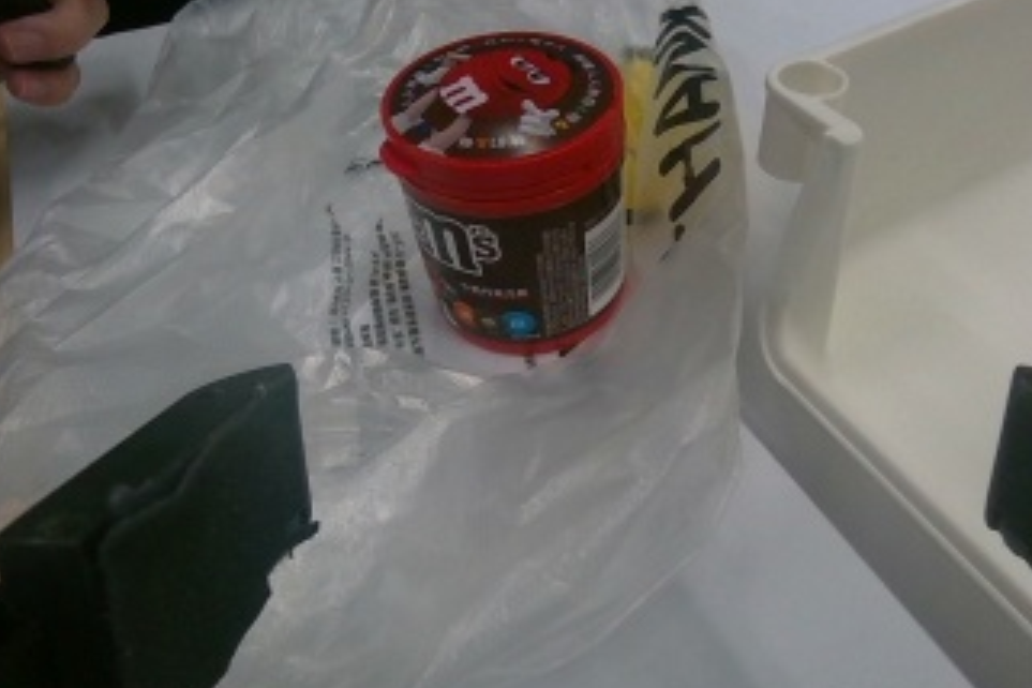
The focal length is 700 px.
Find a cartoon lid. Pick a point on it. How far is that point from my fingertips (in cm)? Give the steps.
Where the fingertips would meet: at (639, 387), depth ≈ 11.2 cm
Cartoon lid: at (503, 101), depth ≈ 17.6 cm
Ahead = object depth - fingertip depth = 17.6 - 11.2 = 6.4 cm
Right of the fingertips ≈ -2.9 cm
Down from the fingertips ≈ -6.8 cm
Total distance = sqrt(ahead^2 + right^2 + down^2) = sqrt(6.4^2 + (-2.9)^2 + (-6.8)^2) = 9.8 cm
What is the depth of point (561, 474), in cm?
14.2
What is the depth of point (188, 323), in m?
0.185
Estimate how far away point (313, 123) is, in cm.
24.4
